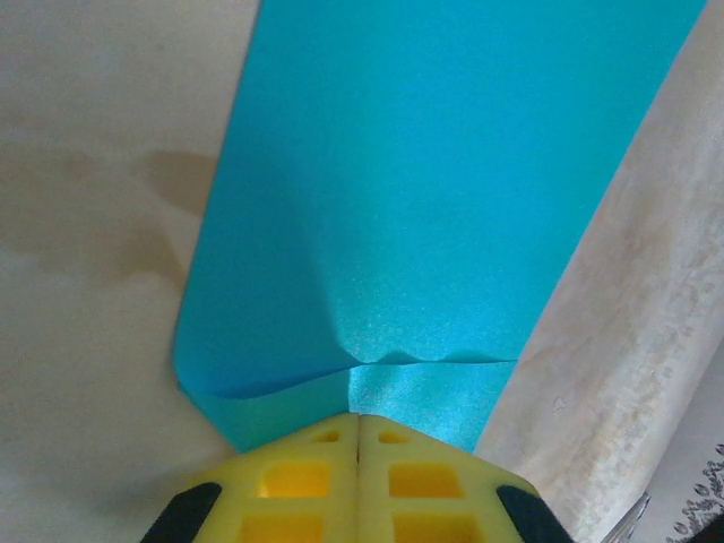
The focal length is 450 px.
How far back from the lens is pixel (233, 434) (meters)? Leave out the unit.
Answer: 0.07
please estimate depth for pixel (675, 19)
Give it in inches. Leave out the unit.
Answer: 5
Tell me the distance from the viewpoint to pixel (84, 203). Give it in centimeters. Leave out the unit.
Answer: 5
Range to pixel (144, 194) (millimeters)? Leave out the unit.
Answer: 51
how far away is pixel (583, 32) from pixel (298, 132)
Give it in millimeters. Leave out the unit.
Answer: 74
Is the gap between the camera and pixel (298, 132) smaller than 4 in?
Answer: yes
